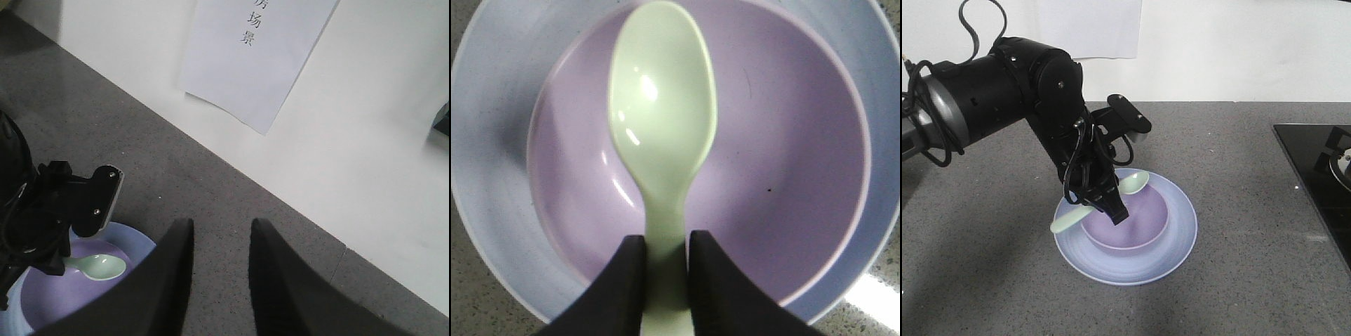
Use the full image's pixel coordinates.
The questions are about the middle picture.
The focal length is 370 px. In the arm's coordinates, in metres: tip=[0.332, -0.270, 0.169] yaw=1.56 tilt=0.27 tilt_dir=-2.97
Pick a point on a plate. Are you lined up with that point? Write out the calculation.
Plate: at (485, 112)
Where the gripper would land: (666, 257)
Gap right in the picture ≈ -0.095 m
Gap up in the picture ≈ 0.046 m
Picture right, in the arm's axes = (cos(yaw), sin(yaw)) = (cos(1.56), sin(1.56)) = (0.011, 1.000)
Picture up, in the arm's axes = (-sin(yaw), cos(yaw)) = (-1.000, 0.011)
Move = gap right × picture right + gap up × picture up = -0.095 × (0.011, 1.000) + 0.046 × (-1.000, 0.011) = (-0.047, -0.094) m
New position = tip + move = (0.332, -0.270) + (-0.047, -0.094) = (0.285, -0.364) m
Distance to move = √((-0.047)² + (-0.094)²) = 0.105 m
Lined up (within 0.02 m)? 0.105 ≥ 0.02, so no
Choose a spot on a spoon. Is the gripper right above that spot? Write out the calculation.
Spoon: at (662, 135)
Where the gripper would land: (666, 257)
Gap right in the picture ≈ -0.002 m
Gap up in the picture ≈ 0.038 m
Picture right, in the arm's axes = (cos(yaw), sin(yaw)) = (cos(1.56), sin(1.56)) = (0.011, 1.000)
Picture up, in the arm's axes = (-sin(yaw), cos(yaw)) = (-1.000, 0.011)
Move = gap right × picture right + gap up × picture up = -0.002 × (0.011, 1.000) + 0.038 × (-1.000, 0.011) = (-0.038, -0.002) m
New position = tip + move = (0.332, -0.270) + (-0.038, -0.002) = (0.294, -0.272) m
Distance to move = √((-0.038)² + (-0.002)²) = 0.038 m
Lined up (within 0.02 m)? 0.038 ≥ 0.02, so no
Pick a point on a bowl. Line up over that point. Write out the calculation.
Bowl: at (793, 172)
Where the gripper would land: (666, 257)
Gap right in the picture ≈ 0.057 m
Gap up in the picture ≈ 0.021 m
Picture right, in the arm's axes = (cos(yaw), sin(yaw)) = (cos(1.56), sin(1.56)) = (0.011, 1.000)
Picture up, in the arm's axes = (-sin(yaw), cos(yaw)) = (-1.000, 0.011)
Move = gap right × picture right + gap up × picture up = 0.057 × (0.011, 1.000) + 0.021 × (-1.000, 0.011) = (-0.020, 0.057) m
New position = tip + move = (0.332, -0.270) + (-0.020, 0.057) = (0.312, -0.213) m
Distance to move = √((-0.020)² + 0.057²) = 0.060 m
Lined up before moving (within 0.02 m)? 0.060 ≥ 0.02, so no
